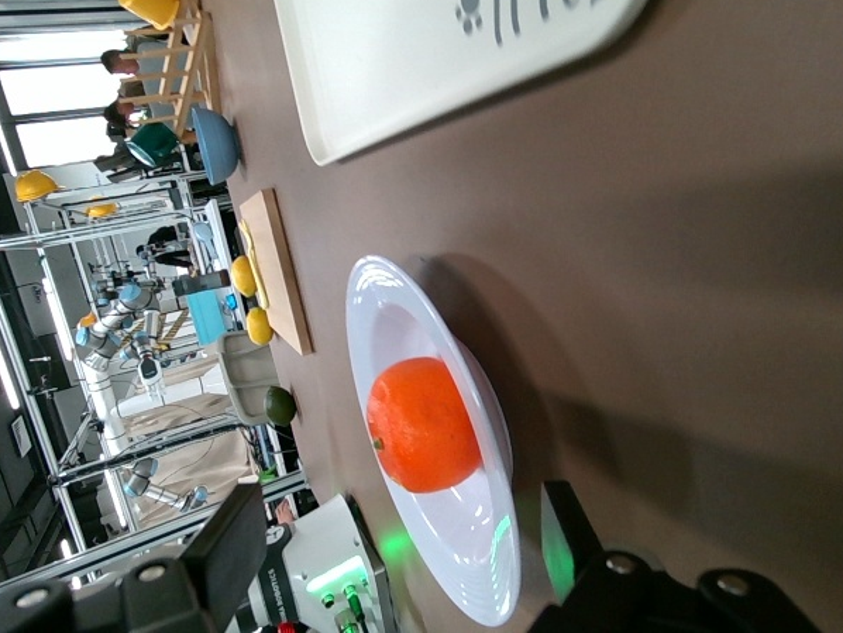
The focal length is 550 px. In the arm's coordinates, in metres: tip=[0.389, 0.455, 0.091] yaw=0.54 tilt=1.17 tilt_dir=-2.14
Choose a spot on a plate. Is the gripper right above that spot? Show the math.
Plate: at (480, 578)
Where the gripper would land: (630, 404)
Error right in the picture ≈ -0.048 m
Error up in the picture ≈ -0.156 m
Picture right, in the arm's axes = (cos(yaw), sin(yaw)) = (cos(0.54), sin(0.54)) = (0.858, 0.514)
Picture up, in the arm's axes = (-sin(yaw), cos(yaw)) = (-0.514, 0.858)
Move = error right * picture right + error up * picture up = -0.048 * (0.858, 0.514) + (-0.156) * (-0.514, 0.858) = (0.039, -0.159) m
Goal = tip + move = (0.389, 0.455) + (0.039, -0.159) = (0.428, 0.296) m
Length of the move = sqrt(0.039^2 + (-0.159)^2) = 0.164 m
Lined up (within 0.02 m)? 0.164 >= 0.02, so no
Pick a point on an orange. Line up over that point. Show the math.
Orange: at (423, 425)
Where the gripper would land: (630, 404)
Error right in the picture ≈ -0.081 m
Error up in the picture ≈ -0.060 m
Picture right, in the arm's axes = (cos(yaw), sin(yaw)) = (cos(0.54), sin(0.54)) = (0.858, 0.514)
Picture up, in the arm's axes = (-sin(yaw), cos(yaw)) = (-0.514, 0.858)
Move = error right * picture right + error up * picture up = -0.081 * (0.858, 0.514) + (-0.060) * (-0.514, 0.858) = (-0.039, -0.093) m
Goal = tip + move = (0.389, 0.455) + (-0.039, -0.093) = (0.350, 0.362) m
Length of the move = sqrt((-0.039)^2 + (-0.093)^2) = 0.101 m
Lined up to begin with (within 0.02 m)? 0.101 >= 0.02, so no
